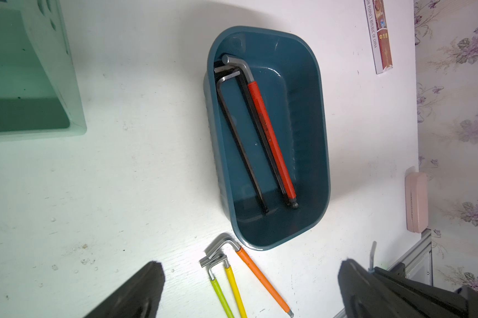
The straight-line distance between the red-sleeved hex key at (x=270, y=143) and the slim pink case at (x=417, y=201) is 519 mm.
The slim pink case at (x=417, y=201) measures 69 mm across.
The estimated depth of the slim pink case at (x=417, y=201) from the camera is 529 mm.
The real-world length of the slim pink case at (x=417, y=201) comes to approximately 170 mm.
